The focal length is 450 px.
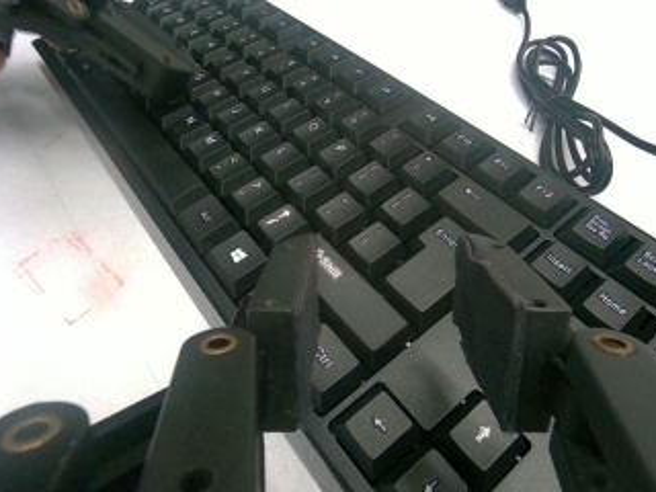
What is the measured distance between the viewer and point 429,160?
17.0 centimetres

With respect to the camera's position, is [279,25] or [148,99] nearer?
[148,99]

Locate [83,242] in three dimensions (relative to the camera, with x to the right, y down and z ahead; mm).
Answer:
(-102, -1, 189)

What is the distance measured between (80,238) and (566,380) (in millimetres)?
189

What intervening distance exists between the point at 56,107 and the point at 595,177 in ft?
0.893

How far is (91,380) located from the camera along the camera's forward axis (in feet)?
0.496

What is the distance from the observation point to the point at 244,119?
0.198m

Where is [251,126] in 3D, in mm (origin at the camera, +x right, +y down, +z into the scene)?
(-34, -53, 197)

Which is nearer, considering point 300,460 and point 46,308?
point 300,460

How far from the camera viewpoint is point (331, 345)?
0.130 m

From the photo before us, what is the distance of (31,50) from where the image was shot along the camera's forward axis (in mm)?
294

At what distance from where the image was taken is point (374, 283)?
14.7 cm

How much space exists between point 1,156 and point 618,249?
0.908ft

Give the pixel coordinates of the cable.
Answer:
[568,113]

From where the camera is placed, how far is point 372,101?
199 mm

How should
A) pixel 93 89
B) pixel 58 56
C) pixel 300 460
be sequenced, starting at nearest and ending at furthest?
pixel 300 460
pixel 93 89
pixel 58 56

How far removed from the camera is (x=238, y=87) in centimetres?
21.3
